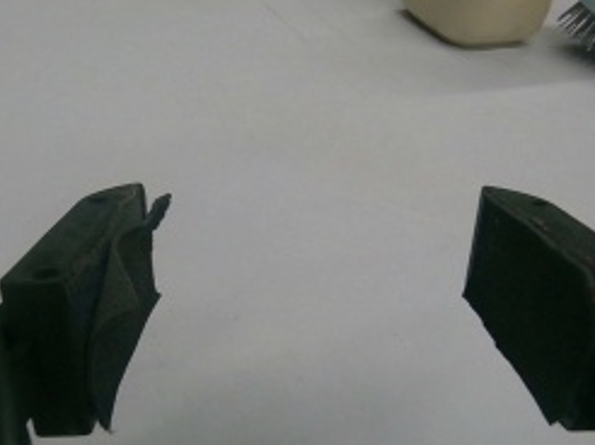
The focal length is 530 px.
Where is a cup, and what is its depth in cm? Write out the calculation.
Position in the image: (480, 1)
Endpoints: (405, 7), (550, 7)
Size in the image = 550 - 405 = 145 px
Physical size: about 9.1 cm
Distance = focal length * physical size / size in the image = 530 * 9.1 / 145 = 33.3 cm
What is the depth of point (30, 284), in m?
0.072
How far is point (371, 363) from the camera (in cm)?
15.7
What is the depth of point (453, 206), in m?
0.220
